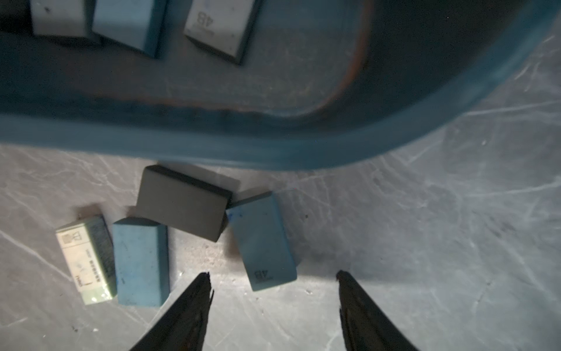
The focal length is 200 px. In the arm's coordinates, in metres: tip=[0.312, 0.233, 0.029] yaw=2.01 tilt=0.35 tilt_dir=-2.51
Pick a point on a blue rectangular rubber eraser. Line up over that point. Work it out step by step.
Blue rectangular rubber eraser: pixel (261, 240)
Where the gripper would land: (276, 275)
Gap right in the picture: about -0.008 m
Gap up in the picture: about 0.018 m
Picture right, in the arm's axes = (cos(yaw), sin(yaw)) = (cos(2.01), sin(2.01)) = (-0.425, 0.905)
Picture up, in the arm's axes = (-sin(yaw), cos(yaw)) = (-0.905, -0.425)
Move = gap right * picture right + gap up * picture up = -0.008 * (-0.425, 0.905) + 0.018 * (-0.905, -0.425) = (-0.013, -0.015) m
Target = tip + move = (0.312, 0.233) + (-0.013, -0.015) = (0.299, 0.218) m
Distance to move = sqrt((-0.013)^2 + (-0.015)^2) = 0.01985 m
Lined up before moving (within 0.02 m)? 0.01985 < 0.02, so yes
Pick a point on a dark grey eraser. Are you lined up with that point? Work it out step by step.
Dark grey eraser: pixel (182, 203)
Where the gripper would land: (276, 275)
Gap right in the picture: about -0.048 m
Gap up in the picture: about 0.035 m
Picture right, in the arm's axes = (cos(yaw), sin(yaw)) = (cos(2.01), sin(2.01)) = (-0.425, 0.905)
Picture up, in the arm's axes = (-sin(yaw), cos(yaw)) = (-0.905, -0.425)
Move = gap right * picture right + gap up * picture up = -0.048 * (-0.425, 0.905) + 0.035 * (-0.905, -0.425) = (-0.011, -0.058) m
Target = tip + move = (0.312, 0.233) + (-0.011, -0.058) = (0.301, 0.175) m
Distance to move = sqrt((-0.011)^2 + (-0.058)^2) = 0.059 m
Lined up (within 0.02 m)? 0.059 >= 0.02, so no
